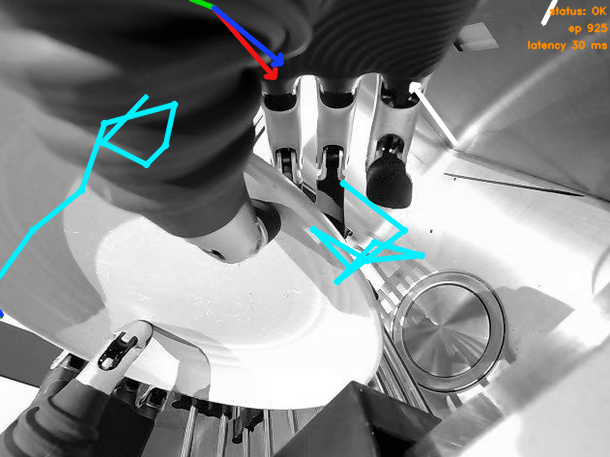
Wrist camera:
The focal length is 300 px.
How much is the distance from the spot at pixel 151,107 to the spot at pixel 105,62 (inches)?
0.3
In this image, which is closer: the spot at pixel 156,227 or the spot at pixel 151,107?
spot at pixel 151,107
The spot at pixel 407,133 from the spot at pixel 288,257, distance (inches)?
3.0
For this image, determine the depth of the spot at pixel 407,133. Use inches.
5.5
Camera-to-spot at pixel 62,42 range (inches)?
1.5
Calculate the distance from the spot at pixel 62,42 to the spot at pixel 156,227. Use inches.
4.8
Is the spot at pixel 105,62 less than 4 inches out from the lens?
yep
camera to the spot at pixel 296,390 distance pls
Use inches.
7.8
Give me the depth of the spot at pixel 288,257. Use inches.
5.6
